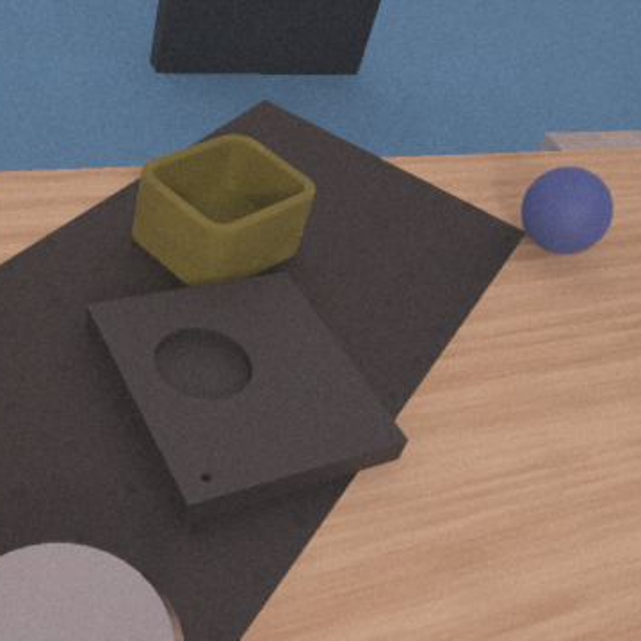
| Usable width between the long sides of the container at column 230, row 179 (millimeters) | 58 |
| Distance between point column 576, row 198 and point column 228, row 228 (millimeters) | 230 |
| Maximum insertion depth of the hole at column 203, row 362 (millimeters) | 7 |
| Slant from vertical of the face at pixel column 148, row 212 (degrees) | 0 |
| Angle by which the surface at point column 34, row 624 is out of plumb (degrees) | 90 |
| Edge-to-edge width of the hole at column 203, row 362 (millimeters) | 47 |
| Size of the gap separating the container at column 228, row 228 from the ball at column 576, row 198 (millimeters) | 152 |
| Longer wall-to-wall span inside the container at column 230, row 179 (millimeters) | 73 |
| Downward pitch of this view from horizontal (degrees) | 40 |
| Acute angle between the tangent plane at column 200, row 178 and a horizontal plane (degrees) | 90 |
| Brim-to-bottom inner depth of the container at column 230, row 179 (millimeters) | 36 |
